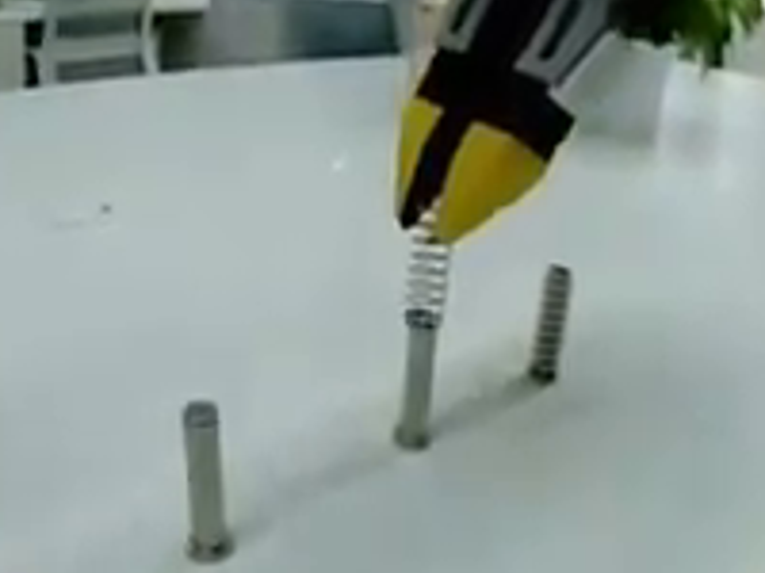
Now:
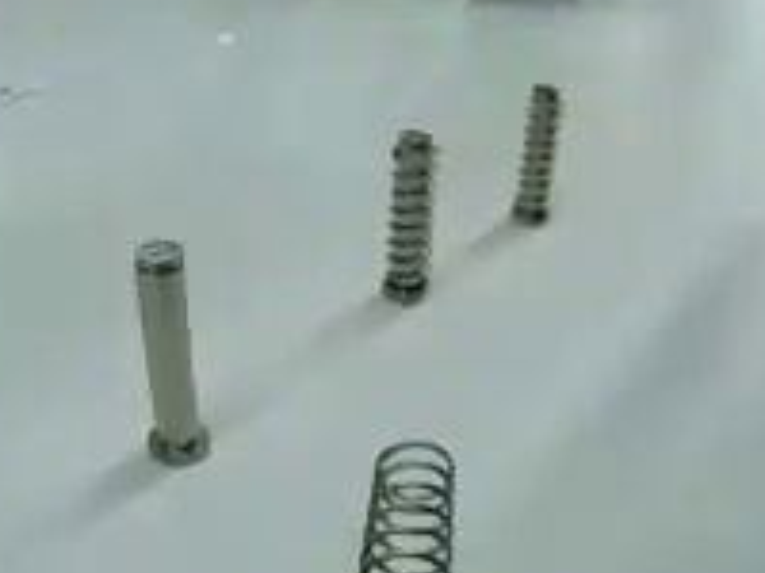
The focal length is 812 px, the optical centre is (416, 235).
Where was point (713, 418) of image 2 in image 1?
[649, 572]
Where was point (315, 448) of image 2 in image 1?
[311, 563]
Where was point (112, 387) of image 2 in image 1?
[158, 493]
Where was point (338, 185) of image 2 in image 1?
[382, 331]
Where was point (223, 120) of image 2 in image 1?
[295, 256]
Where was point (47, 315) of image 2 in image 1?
[117, 426]
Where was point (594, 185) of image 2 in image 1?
[612, 345]
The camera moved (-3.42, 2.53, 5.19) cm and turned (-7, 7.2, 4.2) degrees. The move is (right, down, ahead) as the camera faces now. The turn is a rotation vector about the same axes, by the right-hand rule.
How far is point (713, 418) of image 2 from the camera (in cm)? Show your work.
Same point in image 1: (649, 572)
Lens distortion: too large to triangulate
Depth by eye ≈ 22.9 cm
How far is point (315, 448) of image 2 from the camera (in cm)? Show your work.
Same point in image 1: (311, 563)
Lens distortion: too large to triangulate
Depth by eye ≈ 21.1 cm
